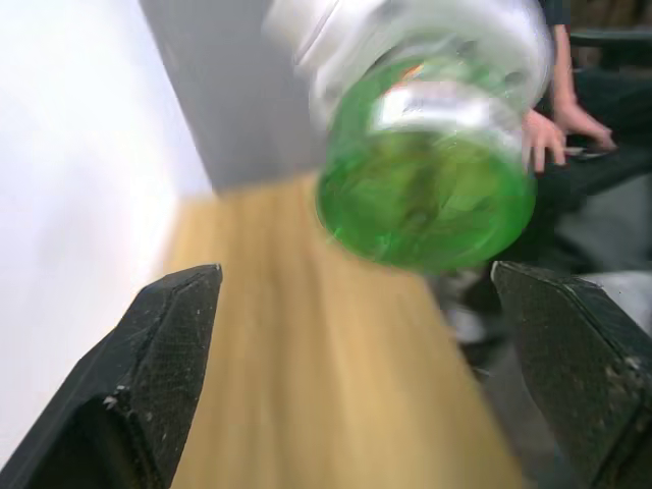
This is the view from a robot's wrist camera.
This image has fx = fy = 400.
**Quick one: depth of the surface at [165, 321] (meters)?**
0.070m.

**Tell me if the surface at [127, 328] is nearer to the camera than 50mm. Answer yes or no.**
No.

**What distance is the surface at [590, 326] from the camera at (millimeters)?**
67mm.

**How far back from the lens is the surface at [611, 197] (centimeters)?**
101.6cm.

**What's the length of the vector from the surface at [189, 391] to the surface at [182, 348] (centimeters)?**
0.9cm.

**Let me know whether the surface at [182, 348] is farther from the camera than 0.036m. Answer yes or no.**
Yes.

